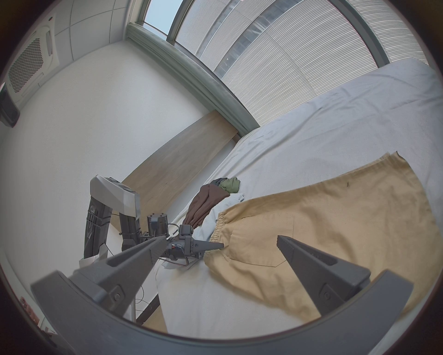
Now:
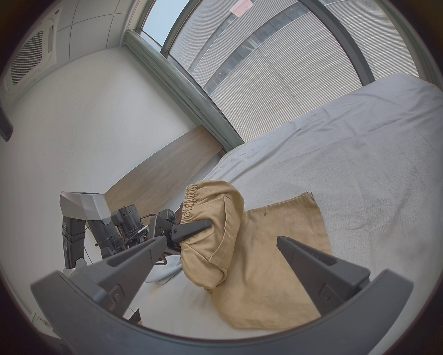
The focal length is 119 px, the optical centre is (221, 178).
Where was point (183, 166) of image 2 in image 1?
[199, 152]
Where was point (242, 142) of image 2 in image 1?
[258, 126]
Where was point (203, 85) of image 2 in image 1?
[213, 70]
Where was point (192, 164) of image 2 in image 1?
[208, 150]
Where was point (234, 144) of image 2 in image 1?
[249, 128]
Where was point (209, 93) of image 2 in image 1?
[220, 78]
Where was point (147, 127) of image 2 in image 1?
[160, 115]
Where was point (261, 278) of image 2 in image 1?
hidden
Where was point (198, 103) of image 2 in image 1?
[210, 88]
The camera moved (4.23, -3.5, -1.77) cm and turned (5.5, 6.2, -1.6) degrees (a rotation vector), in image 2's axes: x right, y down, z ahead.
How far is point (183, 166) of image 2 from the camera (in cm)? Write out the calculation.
Match in image 1: (199, 152)
Lens distortion: small
Corrected for the turn = (199, 152) rotated by (-5.5, -6.2, 1.6) degrees = (186, 162)
Parallax in y = 162 − 166 = -4 px, too small to triangulate
Depth by eye ≈ 110.2 cm
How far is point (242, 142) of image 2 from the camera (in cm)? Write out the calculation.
Match in image 1: (258, 126)
Lens distortion: small
Corrected for the turn = (258, 126) rotated by (-5.5, -6.2, 1.6) degrees = (244, 141)
Parallax in x = 244 − 242 = 2 px, too small to triangulate
Depth by eye ≈ 131.2 cm
